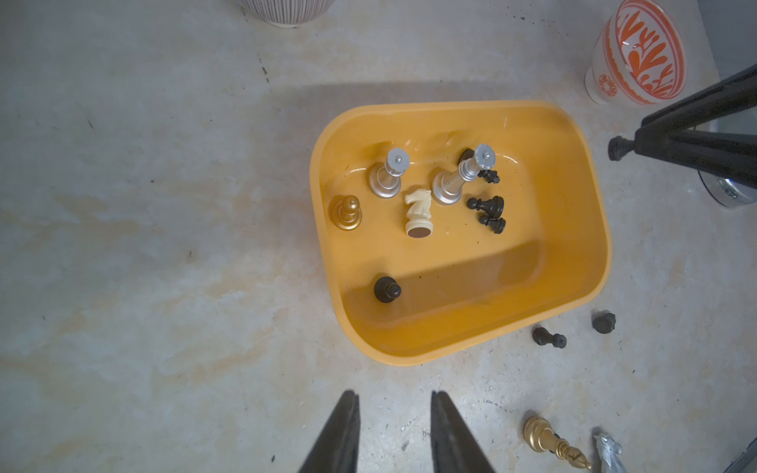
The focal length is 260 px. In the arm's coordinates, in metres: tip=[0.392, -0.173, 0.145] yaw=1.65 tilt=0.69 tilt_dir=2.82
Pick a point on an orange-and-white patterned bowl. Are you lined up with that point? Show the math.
Orange-and-white patterned bowl: pixel (616, 76)
Going straight down, the gripper lands at: (337, 339)
Gap right in the picture ≈ 0.284 m
Gap up in the picture ≈ 0.249 m
Picture right, in the arm's axes = (cos(yaw), sin(yaw)) = (cos(1.65), sin(1.65)) = (-0.079, 0.997)
Picture up, in the arm's axes = (-sin(yaw), cos(yaw)) = (-0.997, -0.079)
Move = gap right × picture right + gap up × picture up = 0.284 × (-0.079, 0.997) + 0.249 × (-0.997, -0.079) = (-0.271, 0.263) m
Goal = tip + move = (0.392, -0.173) + (-0.271, 0.263) = (0.121, 0.090) m
Length of the move = √((-0.271)² + 0.263²) = 0.378 m
Lined up (within 0.02 m)? 0.378 ≥ 0.02, so no
